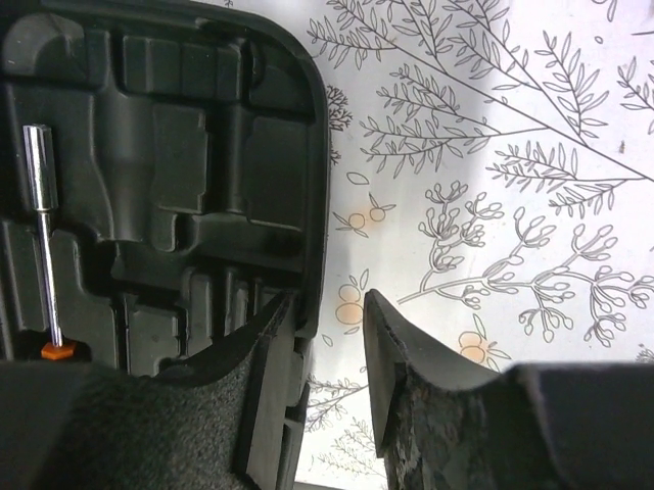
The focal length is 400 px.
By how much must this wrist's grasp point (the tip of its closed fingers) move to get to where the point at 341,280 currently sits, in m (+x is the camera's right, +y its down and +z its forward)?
(0.006, -0.005, 0.027)

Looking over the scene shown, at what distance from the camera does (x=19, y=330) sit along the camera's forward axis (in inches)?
7.08

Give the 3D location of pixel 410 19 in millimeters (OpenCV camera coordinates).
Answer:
(28, -82, 141)

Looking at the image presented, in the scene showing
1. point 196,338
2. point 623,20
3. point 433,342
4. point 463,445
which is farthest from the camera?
point 196,338

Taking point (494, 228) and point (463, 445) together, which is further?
point (494, 228)

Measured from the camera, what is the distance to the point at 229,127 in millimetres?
147

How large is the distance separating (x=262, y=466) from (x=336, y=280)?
0.105 meters

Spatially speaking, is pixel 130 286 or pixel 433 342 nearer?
pixel 433 342

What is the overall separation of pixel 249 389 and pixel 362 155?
11.5 cm

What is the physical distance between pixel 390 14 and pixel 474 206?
0.254 ft

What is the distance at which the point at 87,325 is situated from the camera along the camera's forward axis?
17.5cm

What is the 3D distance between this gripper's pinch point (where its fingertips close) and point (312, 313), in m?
0.008

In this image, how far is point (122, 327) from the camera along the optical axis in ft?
0.573

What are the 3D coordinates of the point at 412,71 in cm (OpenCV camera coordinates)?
(3.0, -6.5, 14.6)

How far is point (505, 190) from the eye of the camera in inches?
6.06

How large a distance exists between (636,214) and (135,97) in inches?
7.72

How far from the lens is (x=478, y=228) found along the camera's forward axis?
0.525ft

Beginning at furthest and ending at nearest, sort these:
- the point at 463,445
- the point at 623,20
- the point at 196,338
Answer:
the point at 196,338 → the point at 623,20 → the point at 463,445

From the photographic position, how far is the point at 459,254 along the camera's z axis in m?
0.165

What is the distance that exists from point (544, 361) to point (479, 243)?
6.7cm

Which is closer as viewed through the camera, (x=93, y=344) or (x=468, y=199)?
(x=468, y=199)

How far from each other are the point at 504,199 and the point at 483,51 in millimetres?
54

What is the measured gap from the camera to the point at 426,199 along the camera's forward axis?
16.0 cm

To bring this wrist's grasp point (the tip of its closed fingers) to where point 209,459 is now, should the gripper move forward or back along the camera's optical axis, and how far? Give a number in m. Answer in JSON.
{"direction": "back", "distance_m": 0.094}

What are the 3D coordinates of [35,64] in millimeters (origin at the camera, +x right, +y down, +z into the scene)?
(-115, -72, 154)

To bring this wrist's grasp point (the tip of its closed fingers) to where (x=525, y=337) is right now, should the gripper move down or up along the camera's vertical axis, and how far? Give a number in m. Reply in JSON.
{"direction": "down", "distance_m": 0.019}

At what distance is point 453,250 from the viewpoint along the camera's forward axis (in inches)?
6.48
